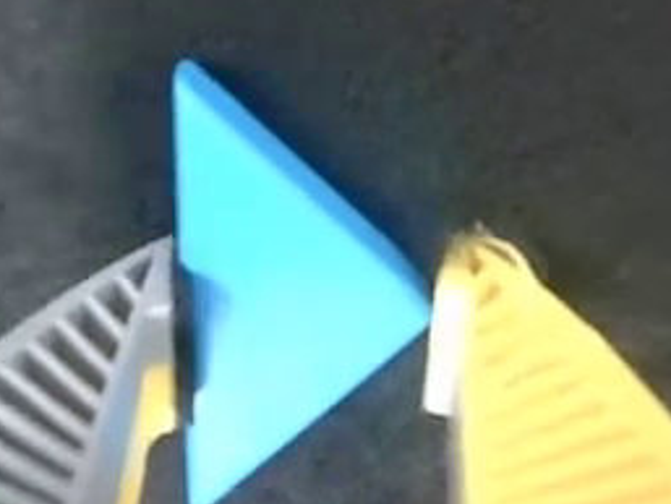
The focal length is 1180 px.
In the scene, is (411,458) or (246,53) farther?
(411,458)

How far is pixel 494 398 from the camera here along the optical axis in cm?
10.2

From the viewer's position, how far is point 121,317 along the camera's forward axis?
0.354 ft

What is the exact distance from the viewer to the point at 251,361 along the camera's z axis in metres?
0.113

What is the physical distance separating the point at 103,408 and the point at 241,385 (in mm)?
18

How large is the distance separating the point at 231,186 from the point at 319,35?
0.63 inches

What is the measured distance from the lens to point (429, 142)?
0.102 m

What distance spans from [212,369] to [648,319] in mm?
40

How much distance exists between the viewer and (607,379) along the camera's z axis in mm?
104

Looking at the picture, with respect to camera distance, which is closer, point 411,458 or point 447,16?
point 447,16

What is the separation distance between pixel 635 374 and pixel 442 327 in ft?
0.062

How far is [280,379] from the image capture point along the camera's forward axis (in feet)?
0.375

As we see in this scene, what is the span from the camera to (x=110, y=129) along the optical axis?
10.0 cm

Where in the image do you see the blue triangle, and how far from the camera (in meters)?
[270, 296], 0.109 meters

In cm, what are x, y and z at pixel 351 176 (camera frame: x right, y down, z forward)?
(0.1, -0.7, 10.4)

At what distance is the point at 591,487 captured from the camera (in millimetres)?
94

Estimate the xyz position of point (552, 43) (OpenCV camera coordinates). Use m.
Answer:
(0.018, -0.017, 0.098)
